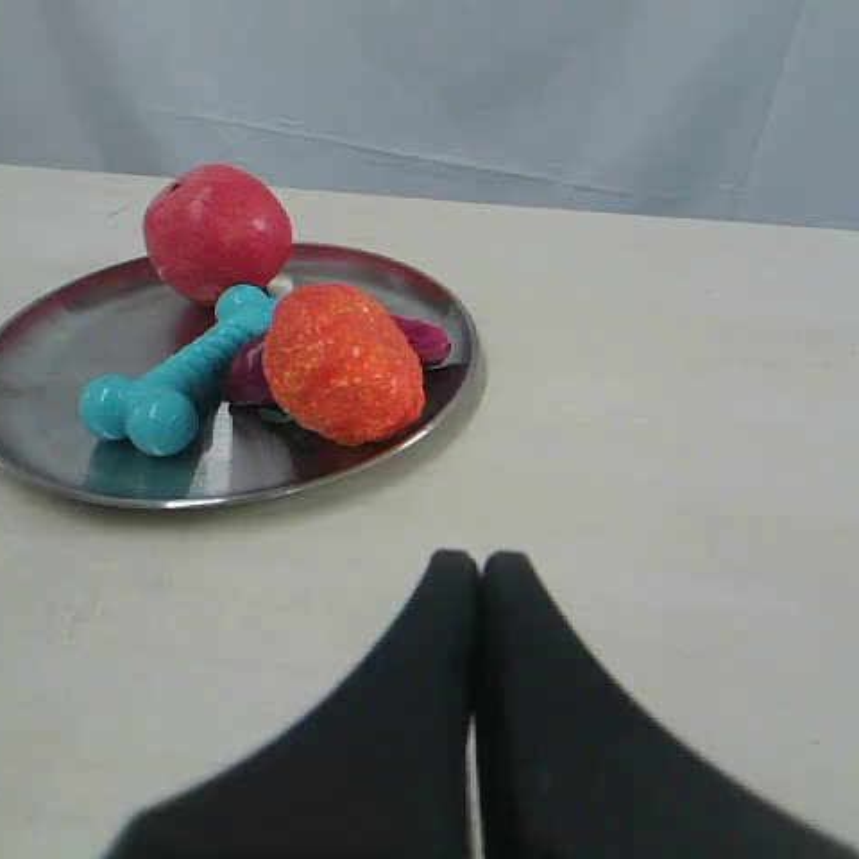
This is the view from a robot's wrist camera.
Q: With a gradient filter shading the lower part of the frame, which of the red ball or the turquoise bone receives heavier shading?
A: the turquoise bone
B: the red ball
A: A
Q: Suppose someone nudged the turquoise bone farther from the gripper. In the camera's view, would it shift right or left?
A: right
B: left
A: B
